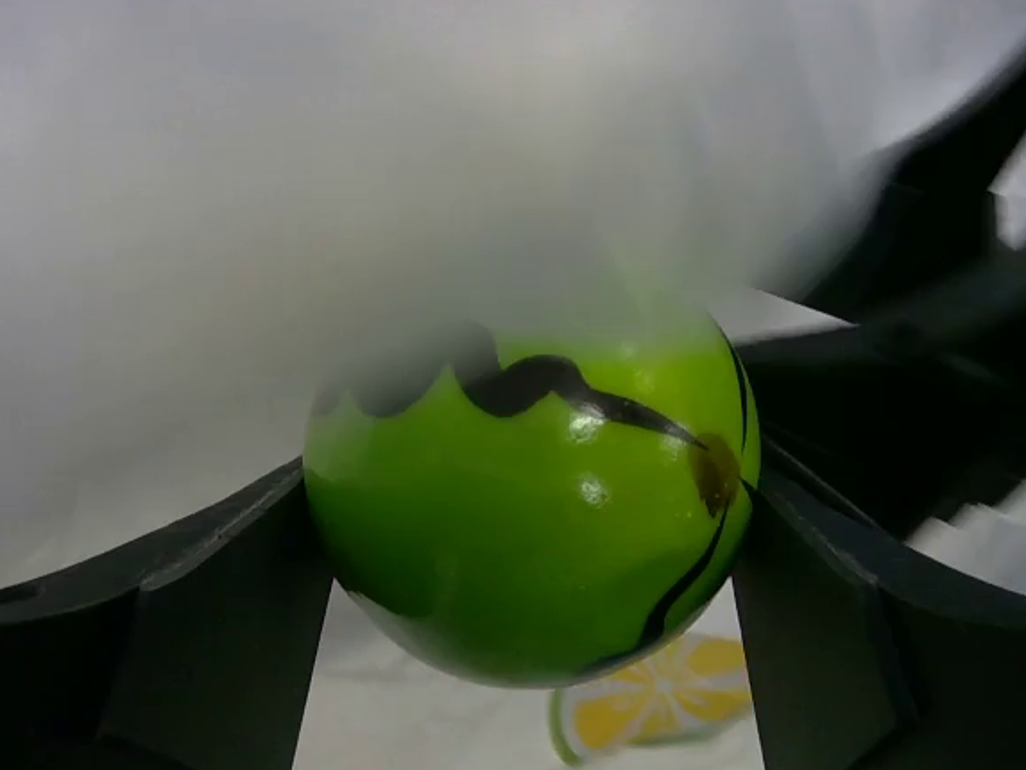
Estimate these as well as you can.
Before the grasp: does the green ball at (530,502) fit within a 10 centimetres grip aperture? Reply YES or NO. YES
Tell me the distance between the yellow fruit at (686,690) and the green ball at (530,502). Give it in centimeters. About 26.2 centimetres apart.
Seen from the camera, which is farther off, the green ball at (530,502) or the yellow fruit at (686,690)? It's the yellow fruit.
